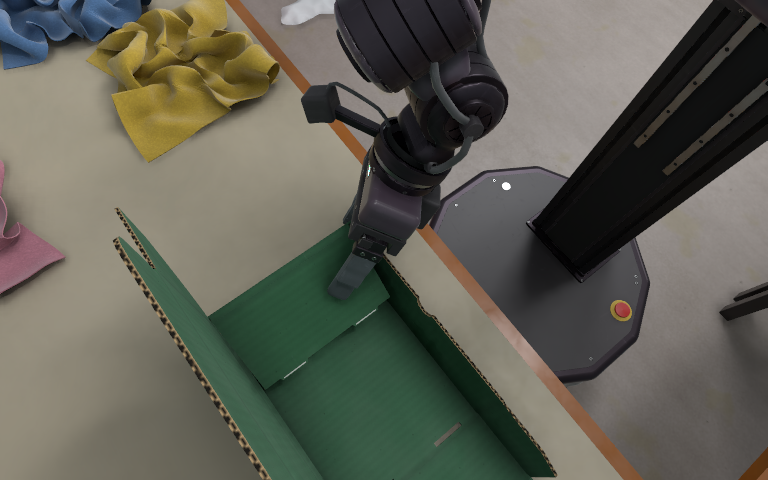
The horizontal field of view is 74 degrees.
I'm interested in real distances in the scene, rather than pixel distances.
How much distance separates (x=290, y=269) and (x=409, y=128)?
18.0 cm

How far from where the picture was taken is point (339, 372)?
1.758 ft

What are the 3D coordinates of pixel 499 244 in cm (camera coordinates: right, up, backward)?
(26.1, -1.0, -115.1)

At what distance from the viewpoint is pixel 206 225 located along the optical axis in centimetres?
59.3

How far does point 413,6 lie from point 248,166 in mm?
382

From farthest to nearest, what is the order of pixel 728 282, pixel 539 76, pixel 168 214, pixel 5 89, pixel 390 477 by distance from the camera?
1. pixel 539 76
2. pixel 728 282
3. pixel 5 89
4. pixel 168 214
5. pixel 390 477

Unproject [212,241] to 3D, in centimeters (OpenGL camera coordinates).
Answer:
(-19.7, -0.2, -58.6)

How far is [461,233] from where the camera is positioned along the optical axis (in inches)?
45.50

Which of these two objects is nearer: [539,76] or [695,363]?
[695,363]

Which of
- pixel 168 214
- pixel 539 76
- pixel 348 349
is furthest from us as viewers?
pixel 539 76

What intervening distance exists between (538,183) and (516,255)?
7.76 inches

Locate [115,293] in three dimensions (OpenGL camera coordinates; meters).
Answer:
(-0.293, -0.058, -0.557)

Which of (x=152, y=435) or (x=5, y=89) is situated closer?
(x=152, y=435)

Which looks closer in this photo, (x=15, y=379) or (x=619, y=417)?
(x=15, y=379)

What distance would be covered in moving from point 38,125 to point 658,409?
142.0 cm

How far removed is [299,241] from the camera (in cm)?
59.2

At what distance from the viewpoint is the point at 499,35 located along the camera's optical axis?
1722 mm

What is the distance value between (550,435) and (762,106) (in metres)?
0.459

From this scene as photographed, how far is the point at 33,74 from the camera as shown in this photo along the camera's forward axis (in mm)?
656

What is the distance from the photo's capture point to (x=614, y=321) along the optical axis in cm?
109.9

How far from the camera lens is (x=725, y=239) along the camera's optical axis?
148.3cm

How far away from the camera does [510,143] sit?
1563mm

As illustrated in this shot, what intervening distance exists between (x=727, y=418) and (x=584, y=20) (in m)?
1.316
